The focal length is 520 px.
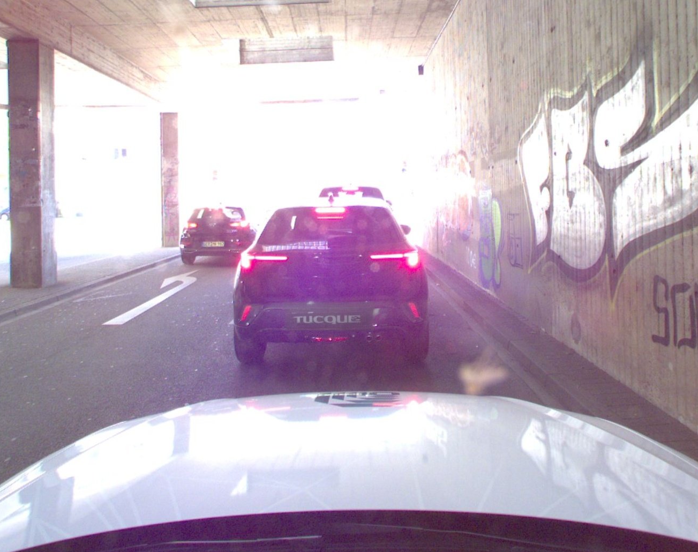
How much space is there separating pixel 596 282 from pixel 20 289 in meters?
8.37

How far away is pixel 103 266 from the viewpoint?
11.4 meters

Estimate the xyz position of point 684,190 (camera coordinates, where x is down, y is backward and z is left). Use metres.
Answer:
(-0.52, -3.11, -2.04)

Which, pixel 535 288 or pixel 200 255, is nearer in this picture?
pixel 535 288

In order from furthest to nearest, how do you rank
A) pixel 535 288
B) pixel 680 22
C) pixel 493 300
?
1. pixel 493 300
2. pixel 535 288
3. pixel 680 22

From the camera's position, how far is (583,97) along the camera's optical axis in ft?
14.2

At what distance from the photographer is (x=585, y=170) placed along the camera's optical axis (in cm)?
439

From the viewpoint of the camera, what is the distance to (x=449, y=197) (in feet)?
33.7

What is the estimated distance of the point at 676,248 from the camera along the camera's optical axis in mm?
3254

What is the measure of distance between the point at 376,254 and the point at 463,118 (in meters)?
5.24

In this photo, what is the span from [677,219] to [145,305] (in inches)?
265

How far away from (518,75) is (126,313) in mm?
5858

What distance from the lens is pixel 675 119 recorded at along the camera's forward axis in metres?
3.08

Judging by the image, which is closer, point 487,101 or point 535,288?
point 535,288

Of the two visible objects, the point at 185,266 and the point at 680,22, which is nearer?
the point at 680,22

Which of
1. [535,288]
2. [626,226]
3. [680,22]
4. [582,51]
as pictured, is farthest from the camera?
[535,288]

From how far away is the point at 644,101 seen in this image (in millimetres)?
3406

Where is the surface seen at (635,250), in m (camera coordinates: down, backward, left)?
(-0.20, -3.68, -2.03)

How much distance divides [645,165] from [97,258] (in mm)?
13562

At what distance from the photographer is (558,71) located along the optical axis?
4.74m

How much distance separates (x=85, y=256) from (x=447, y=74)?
10.7 m

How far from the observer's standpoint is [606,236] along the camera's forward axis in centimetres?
412

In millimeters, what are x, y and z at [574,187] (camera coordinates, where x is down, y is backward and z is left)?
(-792, -4586, -2026)
